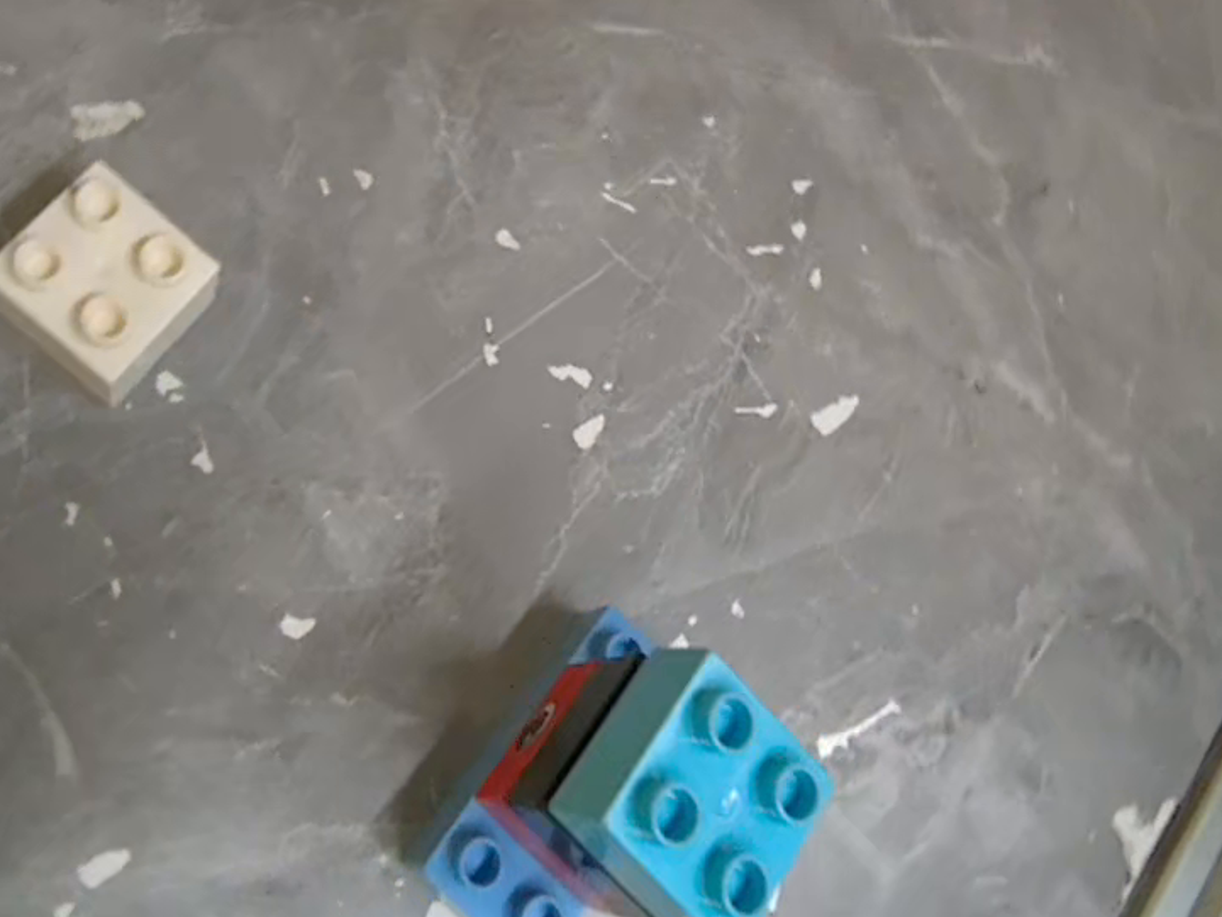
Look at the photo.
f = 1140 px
Query: I'm curious how wide the white brick near 97,277 is. [cm]
Result: approximately 3.6 centimetres
Query: At what distance from the camera does the white brick near 97,277 appear in cm?
Result: approximately 22.1 centimetres
